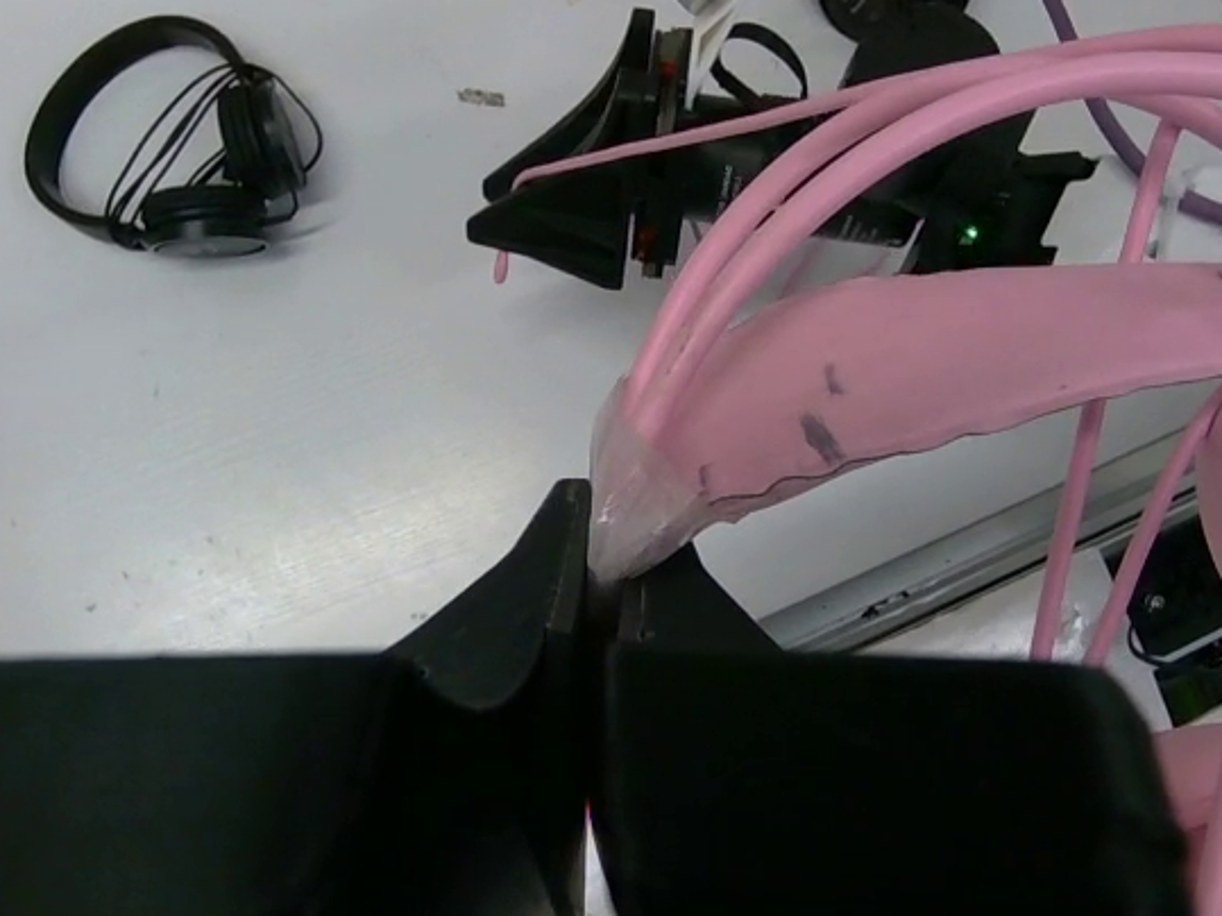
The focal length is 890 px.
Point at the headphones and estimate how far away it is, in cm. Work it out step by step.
Location: (205, 216)
Edge pixels: (125, 245), (227, 40)
Apparent size = √((227 - 125)² + (245 - 40)²) = 229 px
True size ≈ 14.2 cm
Depth = focal length · true size / apparent size = 890 · 14.2 / 229 = 55.2 cm
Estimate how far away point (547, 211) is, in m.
0.410
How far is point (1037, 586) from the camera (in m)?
0.574
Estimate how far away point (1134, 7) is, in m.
0.663
